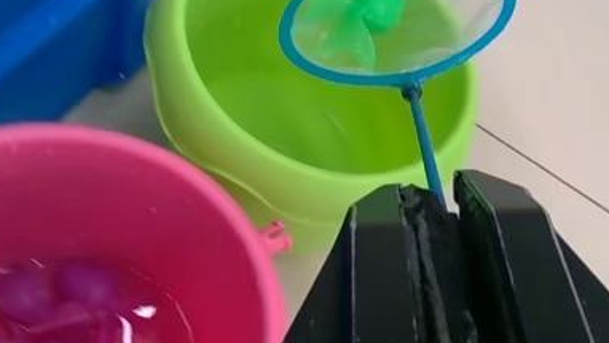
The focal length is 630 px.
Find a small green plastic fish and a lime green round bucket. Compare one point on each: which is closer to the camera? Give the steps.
Small green plastic fish: pixel (373, 11), depth ≈ 19.4 cm
Lime green round bucket: pixel (298, 144), depth ≈ 27.0 cm
Depths: 19.4 < 27.0
Closer to the camera: small green plastic fish
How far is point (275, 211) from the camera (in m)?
0.20
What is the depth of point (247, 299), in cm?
17.9
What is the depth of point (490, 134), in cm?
32.7
